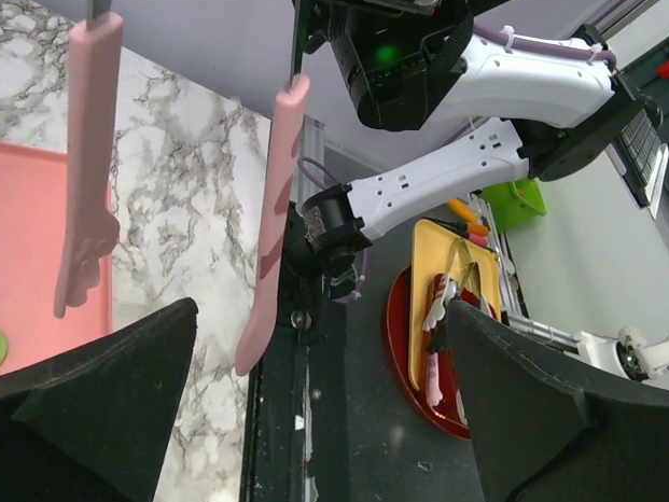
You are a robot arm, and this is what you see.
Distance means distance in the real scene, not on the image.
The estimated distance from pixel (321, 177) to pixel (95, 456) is 657 mm.
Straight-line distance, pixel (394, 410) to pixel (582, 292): 2036 mm.
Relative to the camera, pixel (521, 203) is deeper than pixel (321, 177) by 1683 mm.
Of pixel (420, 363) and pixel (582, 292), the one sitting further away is pixel (582, 292).
